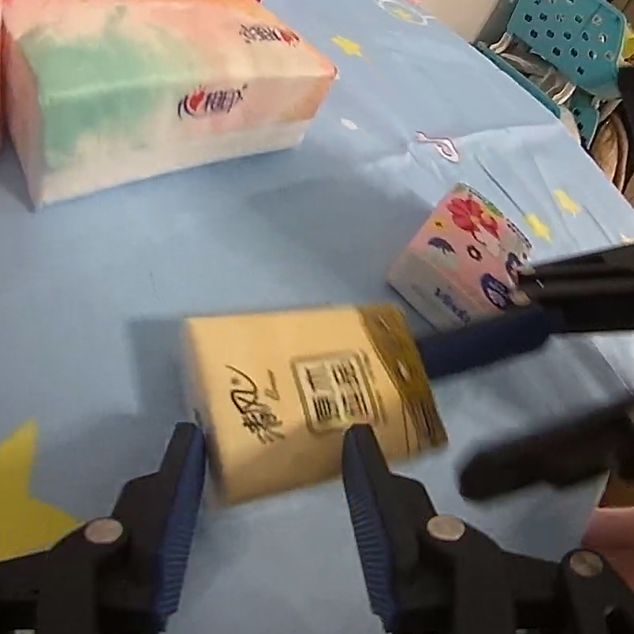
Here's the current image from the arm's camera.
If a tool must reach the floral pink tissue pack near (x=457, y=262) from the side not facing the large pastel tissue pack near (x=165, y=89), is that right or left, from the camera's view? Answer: Right
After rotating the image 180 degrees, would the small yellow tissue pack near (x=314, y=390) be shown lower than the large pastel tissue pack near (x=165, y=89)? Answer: No
